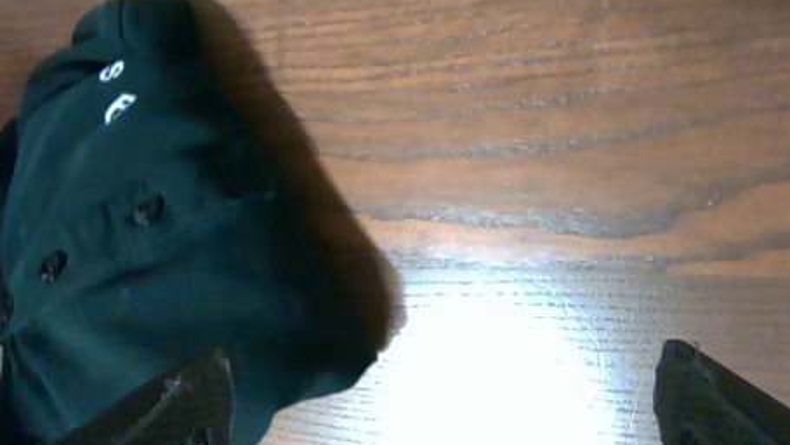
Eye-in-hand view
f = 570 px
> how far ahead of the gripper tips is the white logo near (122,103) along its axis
approx. 15.7 cm
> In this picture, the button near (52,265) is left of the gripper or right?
left
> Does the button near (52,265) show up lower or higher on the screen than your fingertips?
higher
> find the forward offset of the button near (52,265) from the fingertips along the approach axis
approx. 12.9 cm
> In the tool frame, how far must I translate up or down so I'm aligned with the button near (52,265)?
6.0 cm down
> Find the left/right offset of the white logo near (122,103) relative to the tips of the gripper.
13.5 cm left
